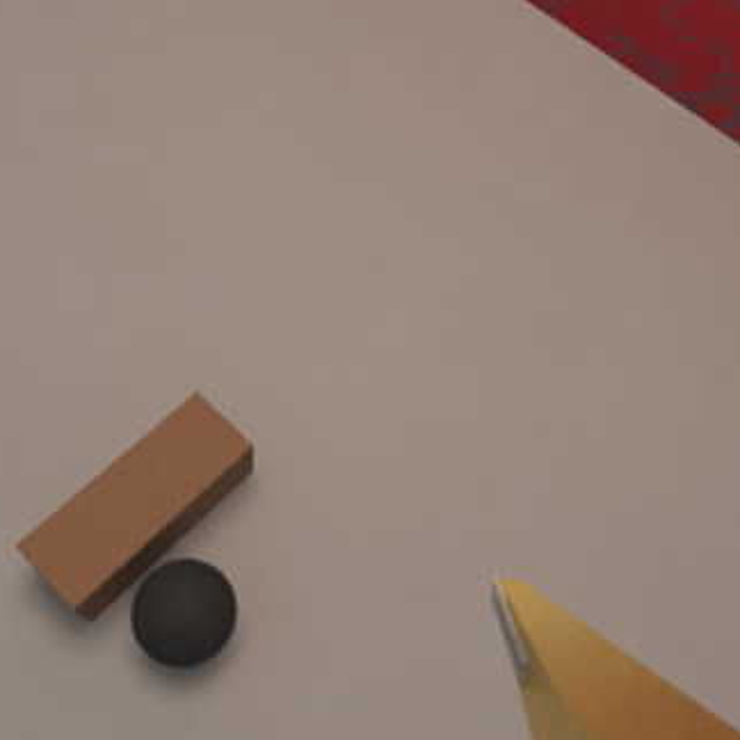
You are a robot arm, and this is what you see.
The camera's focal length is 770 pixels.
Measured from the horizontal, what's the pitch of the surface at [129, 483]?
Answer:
0°
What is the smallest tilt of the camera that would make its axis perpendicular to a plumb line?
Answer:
63°
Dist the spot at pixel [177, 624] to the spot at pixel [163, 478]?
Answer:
60 millimeters
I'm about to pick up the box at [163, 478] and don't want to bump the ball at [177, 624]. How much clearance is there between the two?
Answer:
7 millimeters
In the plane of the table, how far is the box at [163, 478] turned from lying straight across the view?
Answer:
48°
